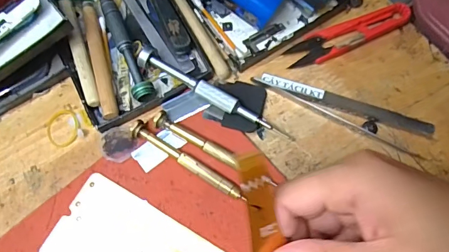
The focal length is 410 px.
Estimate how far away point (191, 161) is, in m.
0.285
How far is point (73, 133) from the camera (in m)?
0.310
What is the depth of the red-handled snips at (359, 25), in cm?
31.5
